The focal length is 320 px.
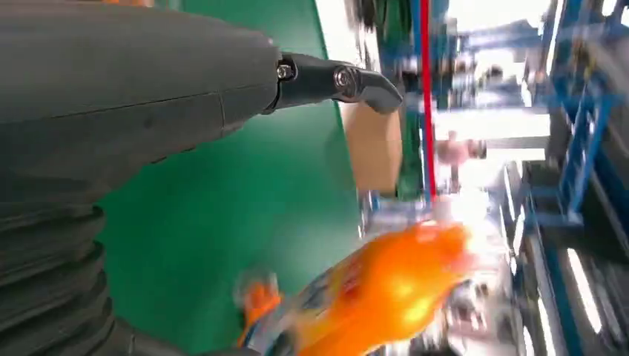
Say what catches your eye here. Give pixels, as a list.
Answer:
- held bottle (377, 297)

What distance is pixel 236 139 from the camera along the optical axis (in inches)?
17.53
